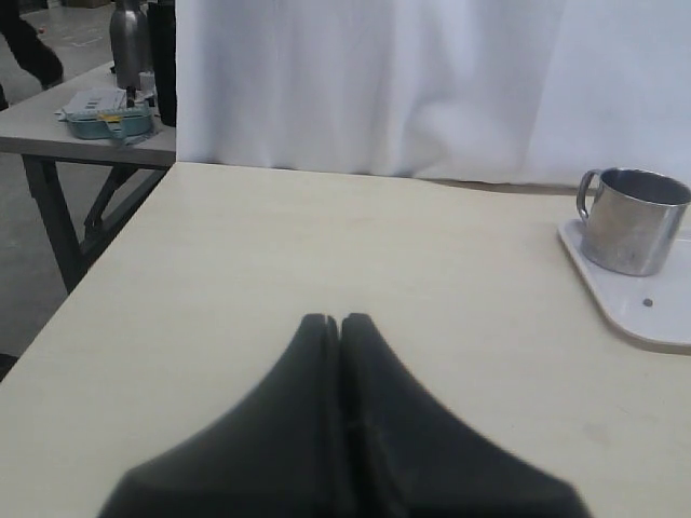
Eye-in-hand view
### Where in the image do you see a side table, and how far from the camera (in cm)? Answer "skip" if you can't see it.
(43, 121), 87.9 cm

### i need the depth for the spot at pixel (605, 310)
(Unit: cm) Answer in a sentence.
From the viewpoint of this photo, the spot at pixel (605, 310) is 47.8 cm away.

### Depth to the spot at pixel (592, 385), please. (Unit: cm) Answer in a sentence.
Measured from the camera, the spot at pixel (592, 385) is 40.0 cm away.

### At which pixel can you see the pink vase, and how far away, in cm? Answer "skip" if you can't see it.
skip

